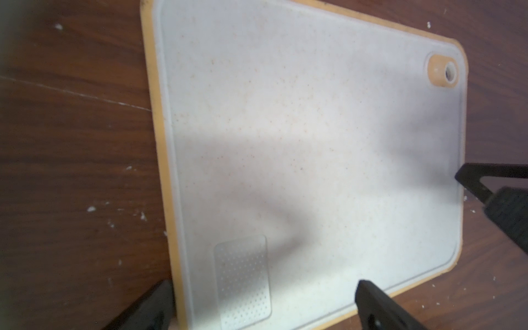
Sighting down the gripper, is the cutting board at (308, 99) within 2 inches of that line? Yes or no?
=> No.
